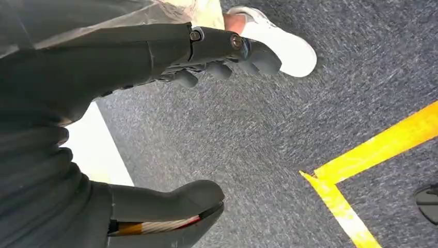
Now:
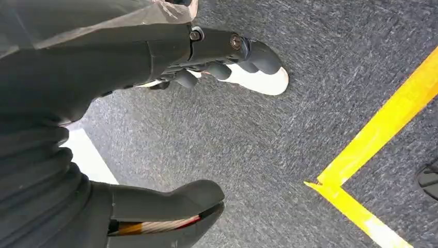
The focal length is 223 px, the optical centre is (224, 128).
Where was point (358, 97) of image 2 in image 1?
[385, 101]
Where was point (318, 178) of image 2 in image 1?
[315, 171]
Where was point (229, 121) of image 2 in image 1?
[237, 92]
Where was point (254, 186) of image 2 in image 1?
[247, 162]
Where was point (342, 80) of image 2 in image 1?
[374, 79]
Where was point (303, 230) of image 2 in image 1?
[285, 214]
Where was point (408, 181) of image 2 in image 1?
[405, 195]
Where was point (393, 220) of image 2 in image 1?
[376, 226]
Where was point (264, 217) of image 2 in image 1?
[249, 193]
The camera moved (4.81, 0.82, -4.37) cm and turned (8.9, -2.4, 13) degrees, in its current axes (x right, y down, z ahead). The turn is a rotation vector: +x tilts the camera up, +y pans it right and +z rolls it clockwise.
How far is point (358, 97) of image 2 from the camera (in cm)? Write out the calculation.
Match in image 1: (385, 101)
Lens distortion: small
Without the rotation = (385, 101) rotated by (-8.9, 2.4, -13) degrees = (390, 98)
Disparity in x = 390 - 358 = 32 px
Pixels from centre = 390 - 224 = 166 px
Depth = (focal length * move right - pixels from centre * move ahead) / disparity = (223 * 4.81 - 166 * (-4.37)) / 32 = (1072.63 - (-725.42)) / 32 = 1798.05 / 32 = 56.2 cm
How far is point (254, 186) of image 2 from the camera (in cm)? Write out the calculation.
Match in image 1: (247, 162)
Lens distortion: small
Without the rotation = (247, 162) rotated by (-8.9, 2.4, -13) degrees = (269, 191)
Disparity in x = 269 - 254 = 15 px
Pixels from centre = 269 - 224 = 45 px
Depth = (focal length * move right - pixels from centre * move ahead) / disparity = (223 * 4.81 - 45 * (-4.37)) / 15 = (1072.63 - (-196.65)) / 15 = 1269.28 / 15 = 84.6 cm
